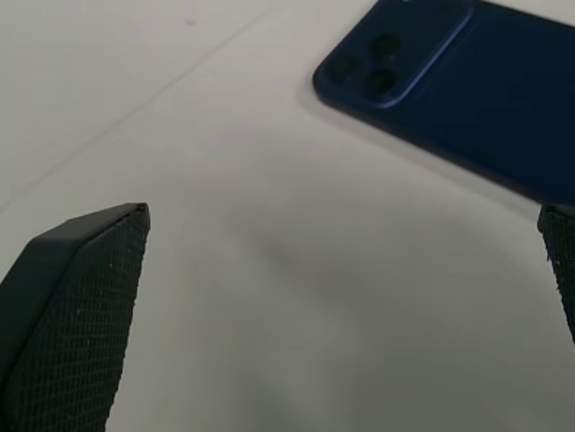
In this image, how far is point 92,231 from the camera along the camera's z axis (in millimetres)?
81

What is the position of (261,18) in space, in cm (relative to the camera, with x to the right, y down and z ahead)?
(-1.2, -9.3, 26.3)

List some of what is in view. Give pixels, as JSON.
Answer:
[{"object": "phone", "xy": [537, 105]}]

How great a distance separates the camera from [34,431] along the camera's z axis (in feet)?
0.20

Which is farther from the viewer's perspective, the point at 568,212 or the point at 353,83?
the point at 353,83

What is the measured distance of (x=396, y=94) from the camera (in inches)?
8.33

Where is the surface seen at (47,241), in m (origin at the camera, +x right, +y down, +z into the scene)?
(-0.032, 0.003, 0.077)

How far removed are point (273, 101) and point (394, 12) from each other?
63mm

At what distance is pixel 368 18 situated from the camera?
236 millimetres

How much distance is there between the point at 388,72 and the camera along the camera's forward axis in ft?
0.71

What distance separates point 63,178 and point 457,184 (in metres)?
0.16

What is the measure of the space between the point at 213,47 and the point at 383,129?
0.10 metres

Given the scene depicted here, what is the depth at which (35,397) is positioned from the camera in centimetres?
6.3

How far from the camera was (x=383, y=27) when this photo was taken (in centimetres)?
23.1

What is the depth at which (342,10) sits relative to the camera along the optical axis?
0.25m

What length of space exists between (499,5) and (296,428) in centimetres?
17.8

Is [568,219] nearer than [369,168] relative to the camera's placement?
Yes
